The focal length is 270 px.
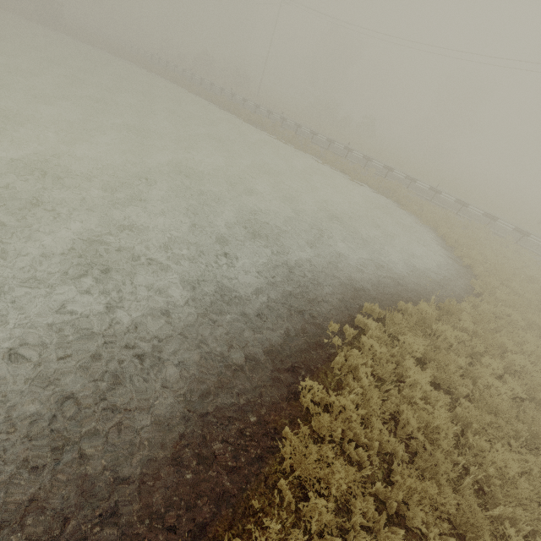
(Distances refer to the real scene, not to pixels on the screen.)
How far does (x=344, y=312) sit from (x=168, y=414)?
4.96m

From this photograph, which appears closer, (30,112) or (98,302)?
(98,302)

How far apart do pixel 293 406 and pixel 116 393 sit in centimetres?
294

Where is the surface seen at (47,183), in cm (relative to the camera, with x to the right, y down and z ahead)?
(-714, -280, 867)

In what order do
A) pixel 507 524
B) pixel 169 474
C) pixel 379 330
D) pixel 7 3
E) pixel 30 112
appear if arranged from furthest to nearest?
pixel 7 3 → pixel 30 112 → pixel 379 330 → pixel 507 524 → pixel 169 474

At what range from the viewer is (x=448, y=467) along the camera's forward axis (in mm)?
4680

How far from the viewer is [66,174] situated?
9.41 m

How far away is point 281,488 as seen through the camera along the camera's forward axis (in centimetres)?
381

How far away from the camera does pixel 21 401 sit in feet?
12.5

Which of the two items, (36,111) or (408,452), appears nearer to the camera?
(408,452)

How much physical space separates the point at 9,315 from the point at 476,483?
867 cm

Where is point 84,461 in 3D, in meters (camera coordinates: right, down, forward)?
(-2.40, 2.46, 3.50)

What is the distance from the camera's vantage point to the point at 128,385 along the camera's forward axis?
439 cm

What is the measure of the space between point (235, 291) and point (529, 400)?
25.4 feet

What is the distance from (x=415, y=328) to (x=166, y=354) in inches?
242

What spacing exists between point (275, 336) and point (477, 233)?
1726 centimetres

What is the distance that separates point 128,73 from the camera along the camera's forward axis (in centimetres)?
2898

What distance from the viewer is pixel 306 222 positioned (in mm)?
11766

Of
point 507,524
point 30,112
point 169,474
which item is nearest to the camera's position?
point 169,474

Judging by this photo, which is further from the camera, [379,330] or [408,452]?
[379,330]

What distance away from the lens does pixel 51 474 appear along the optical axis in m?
3.31

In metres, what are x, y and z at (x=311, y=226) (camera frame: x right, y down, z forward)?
(1.75, -1.86, 11.55)

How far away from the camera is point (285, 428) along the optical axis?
4.33 m
